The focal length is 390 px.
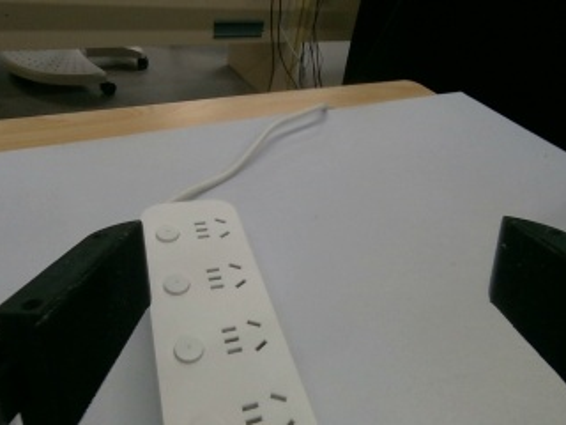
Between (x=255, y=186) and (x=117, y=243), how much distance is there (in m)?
0.274

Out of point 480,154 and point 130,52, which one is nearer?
point 480,154

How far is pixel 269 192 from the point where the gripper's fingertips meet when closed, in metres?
0.241

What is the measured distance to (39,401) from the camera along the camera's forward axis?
0.061 meters

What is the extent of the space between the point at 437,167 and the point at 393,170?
2.36 inches

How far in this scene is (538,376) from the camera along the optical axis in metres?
0.253

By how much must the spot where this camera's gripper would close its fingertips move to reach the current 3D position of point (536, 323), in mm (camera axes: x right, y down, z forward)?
(46, 16, -31)

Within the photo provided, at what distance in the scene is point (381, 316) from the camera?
269mm

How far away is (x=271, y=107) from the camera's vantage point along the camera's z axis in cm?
51.4

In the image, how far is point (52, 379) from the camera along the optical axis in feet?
0.201

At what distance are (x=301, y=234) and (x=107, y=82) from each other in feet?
5.306

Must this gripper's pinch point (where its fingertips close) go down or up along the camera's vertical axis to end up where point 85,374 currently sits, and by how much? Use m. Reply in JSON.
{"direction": "down", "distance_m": 0.022}

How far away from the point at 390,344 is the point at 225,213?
0.143m

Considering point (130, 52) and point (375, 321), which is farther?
point (130, 52)

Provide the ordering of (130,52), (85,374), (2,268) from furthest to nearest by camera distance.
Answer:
(130,52), (2,268), (85,374)

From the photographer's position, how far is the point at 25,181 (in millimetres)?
308

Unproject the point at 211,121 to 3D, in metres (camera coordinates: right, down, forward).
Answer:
(-0.086, -0.109, 0.460)

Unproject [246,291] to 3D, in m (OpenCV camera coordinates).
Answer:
(-0.021, 0.047, 0.227)

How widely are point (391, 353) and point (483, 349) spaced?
68mm

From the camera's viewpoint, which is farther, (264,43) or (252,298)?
(264,43)

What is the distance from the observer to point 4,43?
3.735 ft

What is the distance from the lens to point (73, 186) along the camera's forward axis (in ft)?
1.027

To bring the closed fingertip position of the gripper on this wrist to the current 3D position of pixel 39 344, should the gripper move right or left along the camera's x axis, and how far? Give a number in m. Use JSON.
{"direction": "left", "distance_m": 0.046}

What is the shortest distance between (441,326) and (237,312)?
150 millimetres

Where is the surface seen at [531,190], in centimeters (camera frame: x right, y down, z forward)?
(28.1, -2.5, 43.4)

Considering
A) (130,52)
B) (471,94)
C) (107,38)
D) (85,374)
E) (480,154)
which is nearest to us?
(85,374)

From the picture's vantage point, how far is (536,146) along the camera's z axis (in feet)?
1.725
